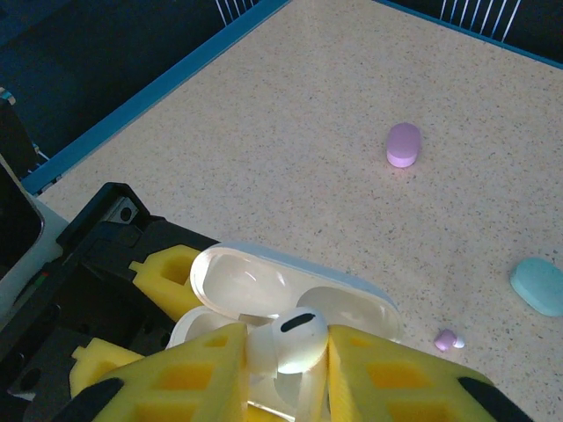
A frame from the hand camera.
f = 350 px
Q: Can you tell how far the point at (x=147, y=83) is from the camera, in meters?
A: approximately 0.666 meters
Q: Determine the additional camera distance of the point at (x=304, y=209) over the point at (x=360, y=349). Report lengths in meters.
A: approximately 0.379 meters
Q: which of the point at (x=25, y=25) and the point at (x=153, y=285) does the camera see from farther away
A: the point at (x=25, y=25)
